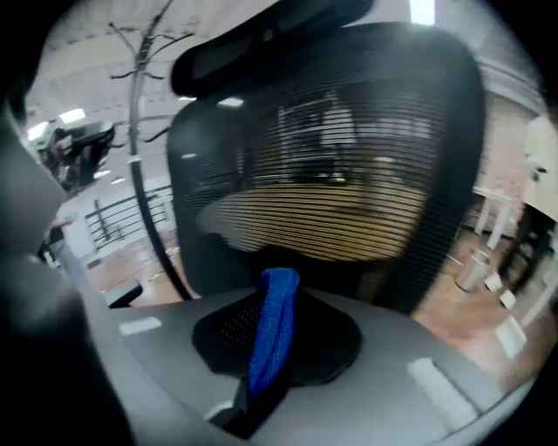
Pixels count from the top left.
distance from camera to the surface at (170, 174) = 22.9 centimetres
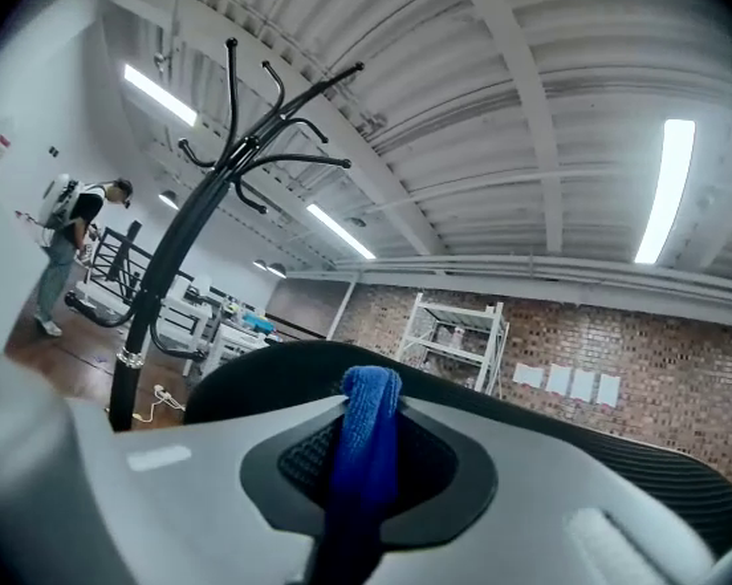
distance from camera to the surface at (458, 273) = 292.8 centimetres
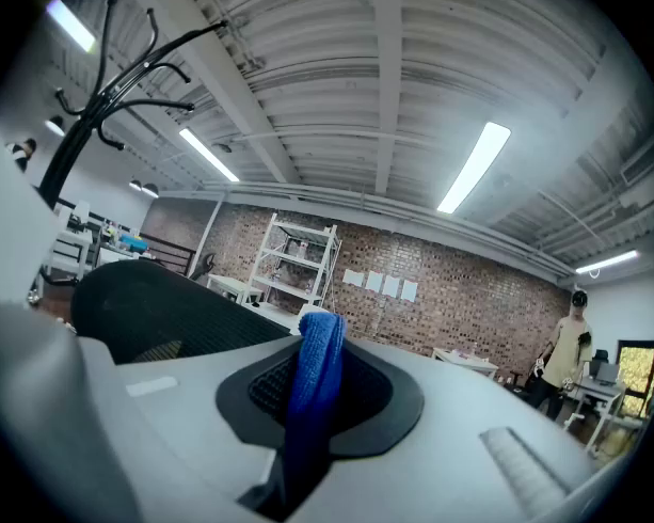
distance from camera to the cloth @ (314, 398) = 7.2 centimetres
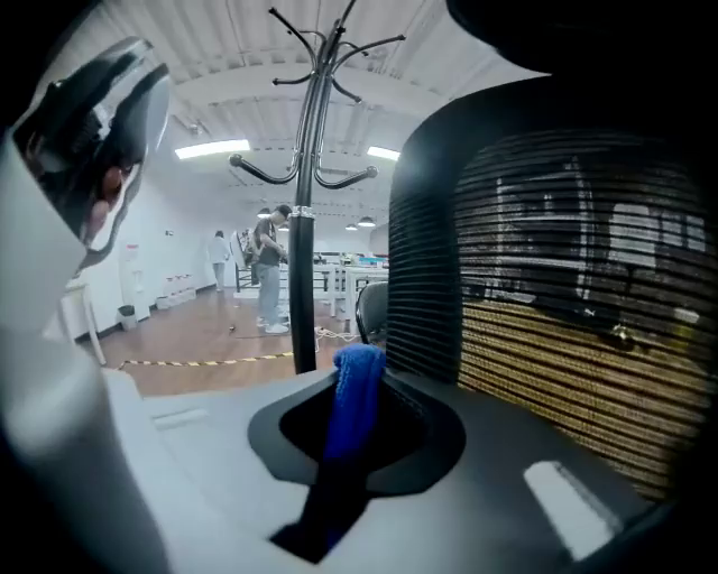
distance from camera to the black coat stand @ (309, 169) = 28.5 centimetres
